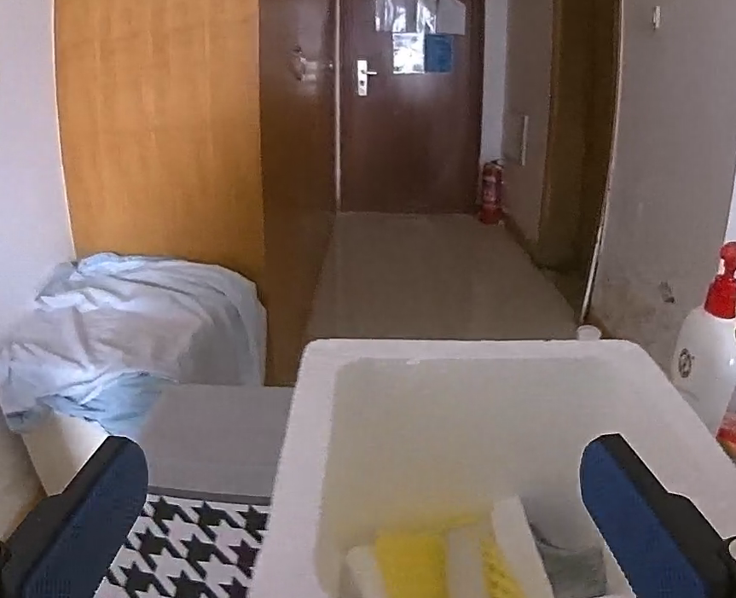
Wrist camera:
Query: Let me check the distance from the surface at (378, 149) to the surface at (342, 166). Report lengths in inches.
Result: 11.5 in.
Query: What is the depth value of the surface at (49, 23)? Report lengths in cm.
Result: 108.0 cm.
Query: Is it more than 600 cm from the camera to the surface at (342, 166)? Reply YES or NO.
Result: NO.
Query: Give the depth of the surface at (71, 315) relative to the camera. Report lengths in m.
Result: 1.136 m.
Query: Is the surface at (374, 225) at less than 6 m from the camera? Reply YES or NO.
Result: YES.
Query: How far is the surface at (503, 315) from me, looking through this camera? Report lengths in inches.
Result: 93.4 in.
